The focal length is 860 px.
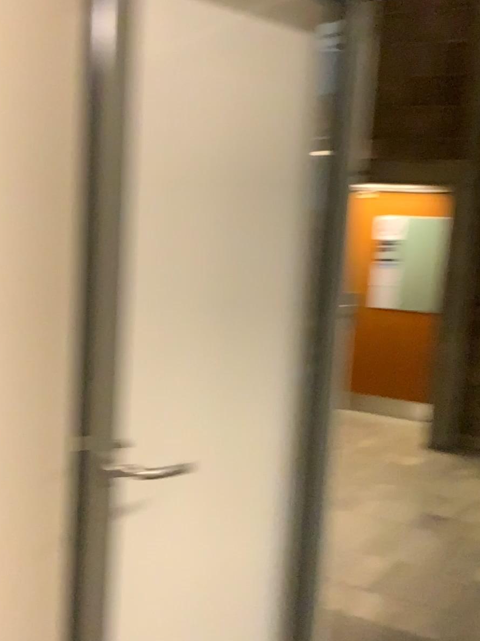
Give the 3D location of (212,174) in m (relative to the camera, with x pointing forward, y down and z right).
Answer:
(1.97, -0.33, -0.06)

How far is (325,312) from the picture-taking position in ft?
6.92

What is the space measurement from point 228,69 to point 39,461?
991 millimetres

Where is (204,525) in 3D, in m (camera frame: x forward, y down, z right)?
(2.07, 0.50, -0.09)

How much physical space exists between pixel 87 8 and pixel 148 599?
1.29m

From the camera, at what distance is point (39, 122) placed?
77.7 inches

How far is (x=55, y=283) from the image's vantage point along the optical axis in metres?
1.97

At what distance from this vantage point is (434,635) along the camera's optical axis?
3304mm

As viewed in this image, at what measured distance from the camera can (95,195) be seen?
5.29ft

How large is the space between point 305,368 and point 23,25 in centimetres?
103

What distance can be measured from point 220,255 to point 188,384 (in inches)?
12.1

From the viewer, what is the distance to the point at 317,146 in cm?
216

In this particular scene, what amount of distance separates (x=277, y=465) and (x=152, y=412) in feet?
1.44

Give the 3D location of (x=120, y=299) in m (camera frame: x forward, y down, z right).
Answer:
(1.67, -0.04, -0.23)

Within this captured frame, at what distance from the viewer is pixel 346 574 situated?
3.91m

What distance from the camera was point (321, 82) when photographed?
7.06ft

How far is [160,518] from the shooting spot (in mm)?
1981
